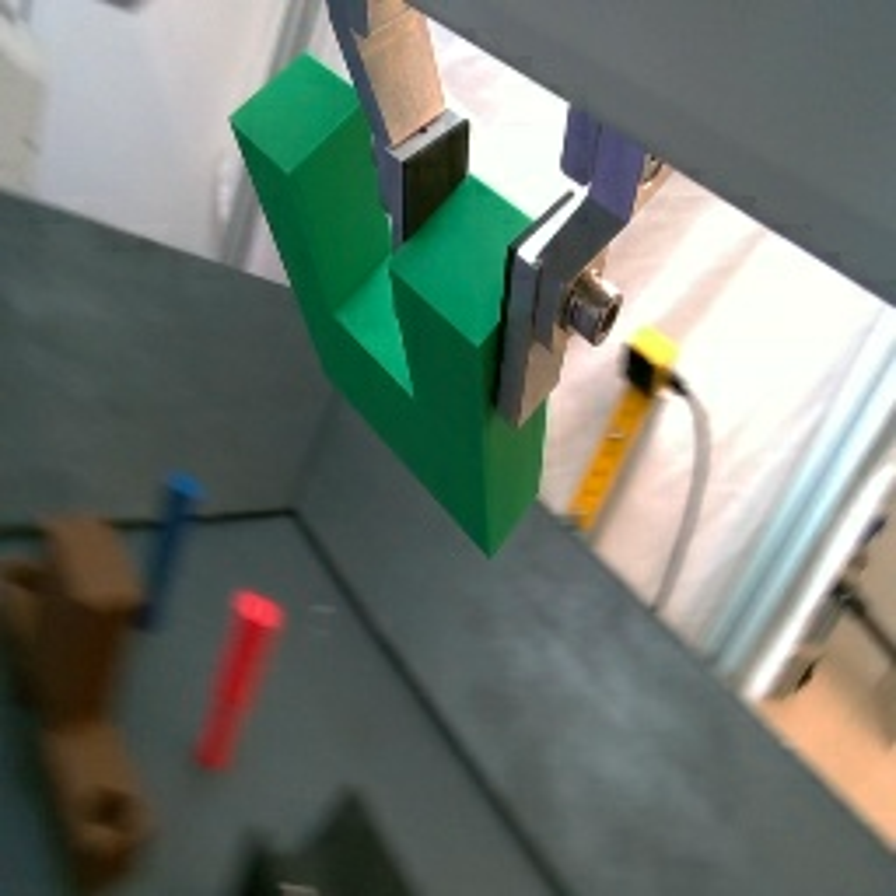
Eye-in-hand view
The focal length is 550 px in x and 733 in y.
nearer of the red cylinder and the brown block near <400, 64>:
the brown block
